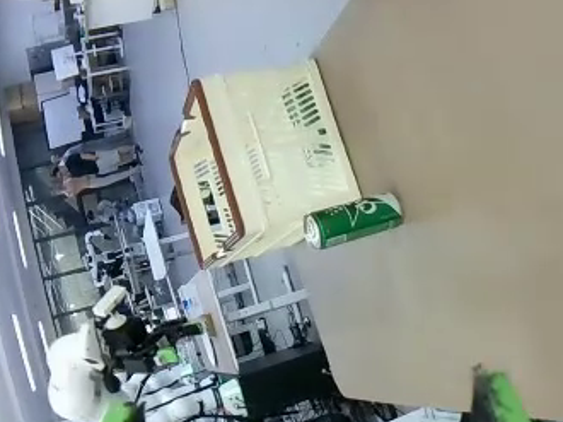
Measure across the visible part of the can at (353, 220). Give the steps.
Real size ≈ 13.4 cm
Endpoints: (306, 234), (399, 207)
Size in the image = √((399 - 306)² + (234 - 207)²) = 97 px
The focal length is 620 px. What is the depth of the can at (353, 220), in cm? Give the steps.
Depth = focal length × real size / size in the image = 620 × 13.4 / 97 = 85.6 cm
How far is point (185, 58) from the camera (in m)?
5.035
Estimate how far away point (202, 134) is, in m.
1.118
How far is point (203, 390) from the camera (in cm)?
317.3
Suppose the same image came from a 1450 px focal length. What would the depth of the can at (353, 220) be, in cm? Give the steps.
Depth = focal length × real size / size in the image = 1450 × 13.4 / 97 = 200.3 cm
